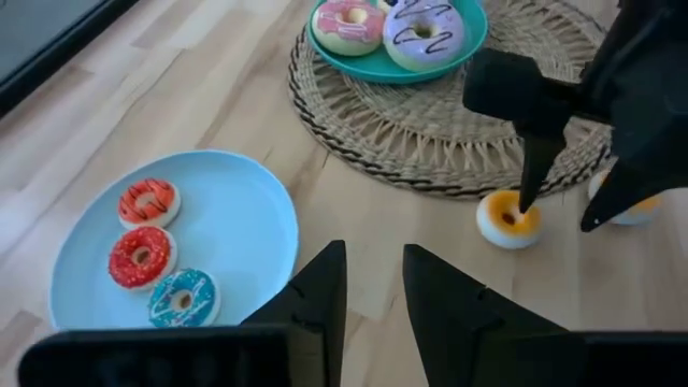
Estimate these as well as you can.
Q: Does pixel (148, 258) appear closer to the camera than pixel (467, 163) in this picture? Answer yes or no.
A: Yes.
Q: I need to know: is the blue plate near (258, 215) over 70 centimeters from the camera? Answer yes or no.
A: No.
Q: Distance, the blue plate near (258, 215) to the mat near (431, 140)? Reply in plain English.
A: Close to 18.5 centimeters.
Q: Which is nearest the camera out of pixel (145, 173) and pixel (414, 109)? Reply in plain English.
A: Pixel (145, 173) is closer.
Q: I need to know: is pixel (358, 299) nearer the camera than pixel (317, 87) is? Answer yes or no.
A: Yes.
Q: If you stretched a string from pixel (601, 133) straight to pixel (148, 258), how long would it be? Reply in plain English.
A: I'd say 43.3 centimeters.
